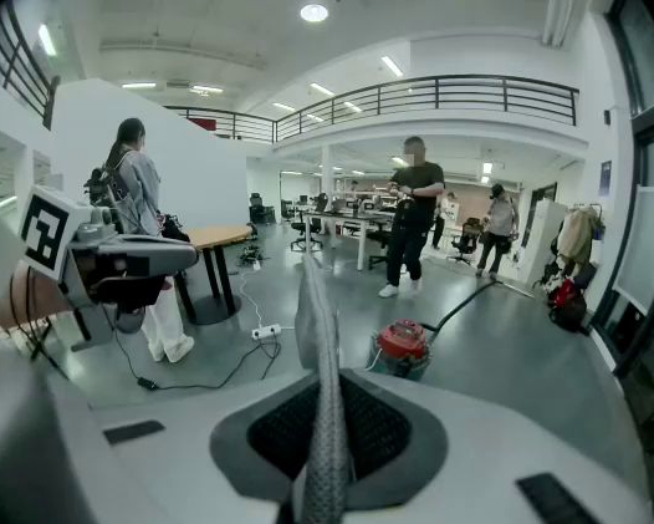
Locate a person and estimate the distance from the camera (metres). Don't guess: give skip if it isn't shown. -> 412,228, 1.7 metres
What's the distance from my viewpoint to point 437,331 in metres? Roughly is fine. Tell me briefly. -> Looks like 1.4 metres.
